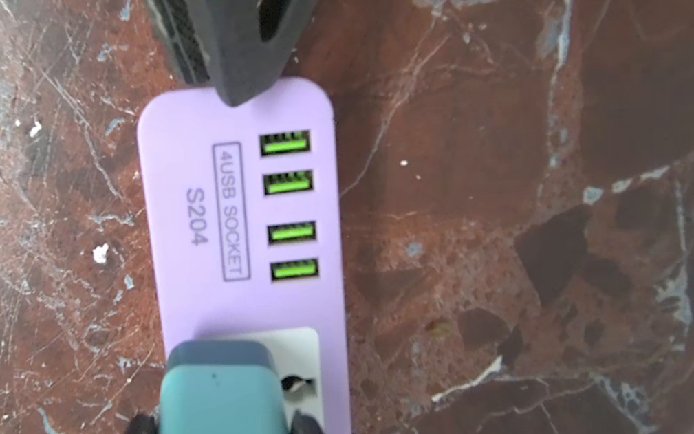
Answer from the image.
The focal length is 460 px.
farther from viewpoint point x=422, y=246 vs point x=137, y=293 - Point x=422, y=246
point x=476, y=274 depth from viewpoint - 6.8 inches
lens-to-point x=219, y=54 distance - 3.2 inches
